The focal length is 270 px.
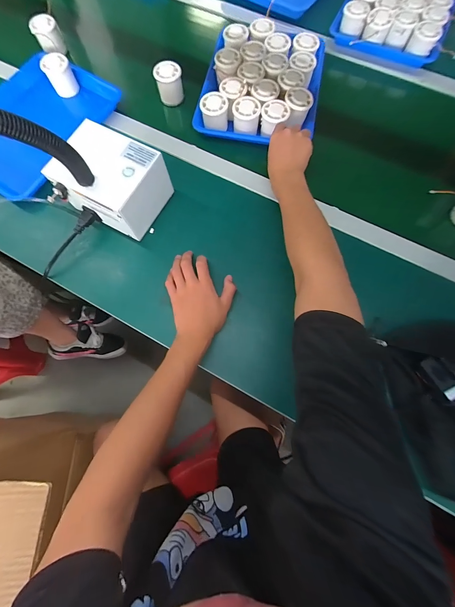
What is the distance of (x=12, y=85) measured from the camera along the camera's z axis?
2.029ft

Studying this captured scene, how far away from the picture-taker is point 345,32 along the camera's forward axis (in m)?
0.66

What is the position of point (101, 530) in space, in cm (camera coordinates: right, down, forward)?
(-12.0, 21.6, 25.8)

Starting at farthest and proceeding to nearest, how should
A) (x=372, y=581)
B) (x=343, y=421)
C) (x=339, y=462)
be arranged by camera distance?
1. (x=343, y=421)
2. (x=339, y=462)
3. (x=372, y=581)

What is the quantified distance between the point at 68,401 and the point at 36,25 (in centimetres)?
121.0

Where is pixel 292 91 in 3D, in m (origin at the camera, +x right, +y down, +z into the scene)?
(0.133, -0.434, 0.557)

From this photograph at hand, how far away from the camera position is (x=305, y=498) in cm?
18.6

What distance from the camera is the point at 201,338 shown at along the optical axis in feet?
1.41

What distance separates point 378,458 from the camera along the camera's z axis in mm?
194

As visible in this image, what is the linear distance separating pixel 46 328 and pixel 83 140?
0.66 m

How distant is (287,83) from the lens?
567 millimetres

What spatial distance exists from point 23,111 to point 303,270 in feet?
2.53

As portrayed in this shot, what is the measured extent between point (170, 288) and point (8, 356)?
0.97 m

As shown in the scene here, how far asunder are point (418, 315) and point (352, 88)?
665 millimetres

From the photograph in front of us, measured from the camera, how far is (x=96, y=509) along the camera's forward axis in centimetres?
26.4

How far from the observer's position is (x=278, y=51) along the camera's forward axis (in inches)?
23.49

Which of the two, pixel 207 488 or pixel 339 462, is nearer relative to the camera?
pixel 339 462

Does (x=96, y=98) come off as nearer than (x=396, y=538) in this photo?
No

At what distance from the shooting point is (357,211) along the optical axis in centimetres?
91.3

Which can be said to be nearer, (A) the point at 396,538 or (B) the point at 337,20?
(A) the point at 396,538

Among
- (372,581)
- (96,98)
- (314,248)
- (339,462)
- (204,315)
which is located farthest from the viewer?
(96,98)

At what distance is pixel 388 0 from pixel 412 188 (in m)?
0.43

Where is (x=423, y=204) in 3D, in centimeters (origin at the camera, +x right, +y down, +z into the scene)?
(51.1, -25.7, 70.8)
